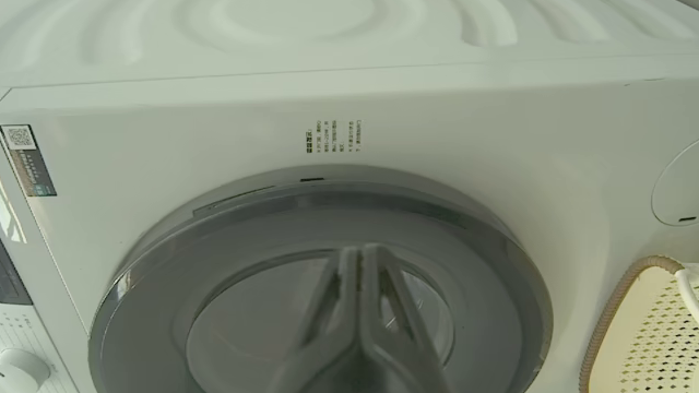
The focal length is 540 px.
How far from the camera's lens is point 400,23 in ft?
1.73

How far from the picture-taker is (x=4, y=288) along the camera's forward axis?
0.50m

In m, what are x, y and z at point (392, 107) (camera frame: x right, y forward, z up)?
(0.034, 0.422, 0.070)

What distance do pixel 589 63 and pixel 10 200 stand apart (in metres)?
0.49

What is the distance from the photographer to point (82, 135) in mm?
412

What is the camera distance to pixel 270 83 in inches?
16.52

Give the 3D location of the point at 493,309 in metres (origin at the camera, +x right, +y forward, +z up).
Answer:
(0.143, 0.533, -0.111)

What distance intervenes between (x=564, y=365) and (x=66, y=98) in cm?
60.3

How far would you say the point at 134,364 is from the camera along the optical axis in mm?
521

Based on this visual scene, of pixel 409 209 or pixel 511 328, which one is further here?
pixel 511 328

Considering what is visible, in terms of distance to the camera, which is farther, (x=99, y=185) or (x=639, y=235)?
(x=639, y=235)

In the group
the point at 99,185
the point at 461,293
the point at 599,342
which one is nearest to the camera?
the point at 99,185

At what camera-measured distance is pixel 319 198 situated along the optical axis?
0.43 m

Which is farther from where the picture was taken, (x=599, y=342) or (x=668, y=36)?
(x=599, y=342)

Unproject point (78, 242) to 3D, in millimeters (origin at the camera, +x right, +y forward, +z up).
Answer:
(-230, 469, -39)

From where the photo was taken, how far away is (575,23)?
0.53m

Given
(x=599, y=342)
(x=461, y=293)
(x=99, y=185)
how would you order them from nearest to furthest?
(x=99, y=185)
(x=461, y=293)
(x=599, y=342)

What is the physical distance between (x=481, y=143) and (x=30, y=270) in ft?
1.33

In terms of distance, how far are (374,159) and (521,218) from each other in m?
0.16

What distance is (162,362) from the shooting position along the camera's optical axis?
53.6 centimetres

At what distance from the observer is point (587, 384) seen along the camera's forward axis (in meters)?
0.66

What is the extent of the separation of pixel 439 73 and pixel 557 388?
46.7cm

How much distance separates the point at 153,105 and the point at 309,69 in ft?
0.40
